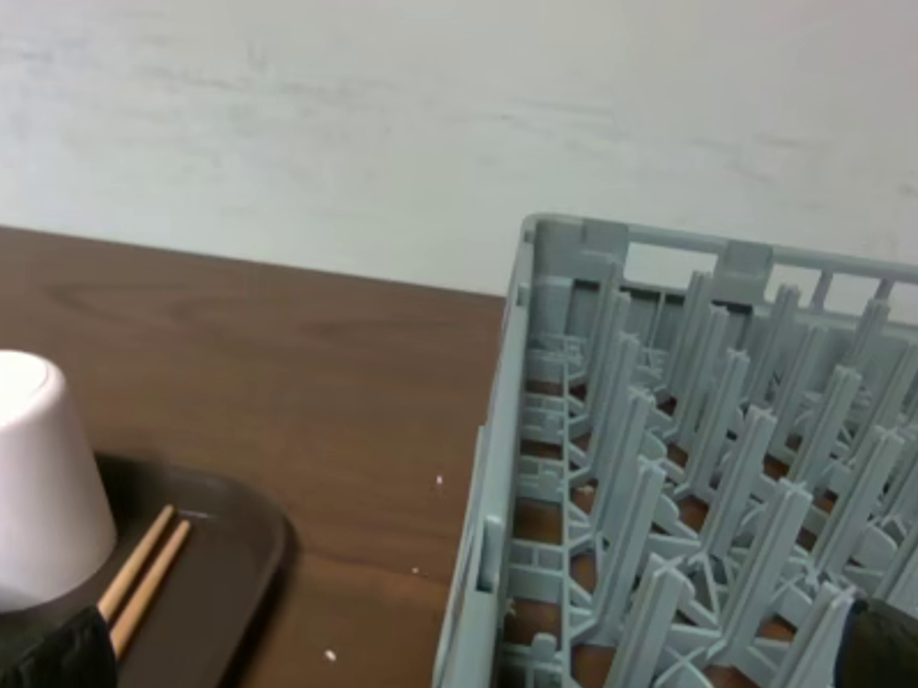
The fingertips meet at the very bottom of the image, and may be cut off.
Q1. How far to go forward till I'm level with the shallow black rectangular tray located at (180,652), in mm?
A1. Roughly 146mm

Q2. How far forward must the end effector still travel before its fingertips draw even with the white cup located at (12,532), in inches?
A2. Roughly 6.2in

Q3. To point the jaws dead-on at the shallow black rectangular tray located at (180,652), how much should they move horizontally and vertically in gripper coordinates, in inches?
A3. 4.2in to the left, 5.4in down

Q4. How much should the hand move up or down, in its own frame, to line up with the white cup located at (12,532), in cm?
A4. 9.1cm down

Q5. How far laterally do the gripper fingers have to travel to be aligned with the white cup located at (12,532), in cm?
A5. 16.8cm to the left

